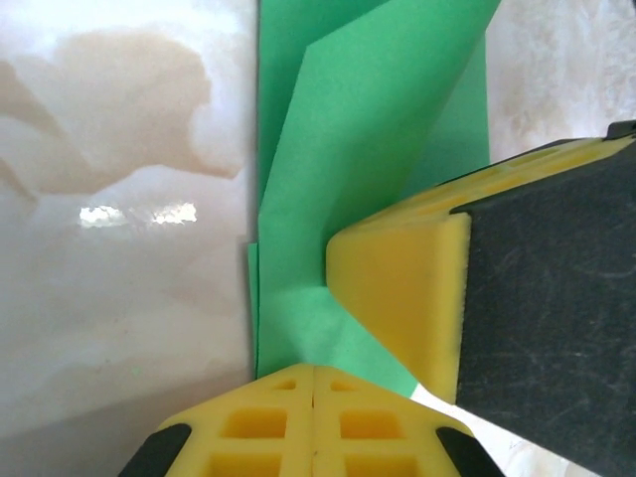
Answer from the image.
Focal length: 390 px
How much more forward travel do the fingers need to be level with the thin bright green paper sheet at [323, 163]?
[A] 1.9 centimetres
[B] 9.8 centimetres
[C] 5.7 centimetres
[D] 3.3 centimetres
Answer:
A
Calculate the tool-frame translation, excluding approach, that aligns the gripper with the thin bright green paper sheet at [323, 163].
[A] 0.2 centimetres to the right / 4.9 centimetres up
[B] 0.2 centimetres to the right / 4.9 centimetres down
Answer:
A
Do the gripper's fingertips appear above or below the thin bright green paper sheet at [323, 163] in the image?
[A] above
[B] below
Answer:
B
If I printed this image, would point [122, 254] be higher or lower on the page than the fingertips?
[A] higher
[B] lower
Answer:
A
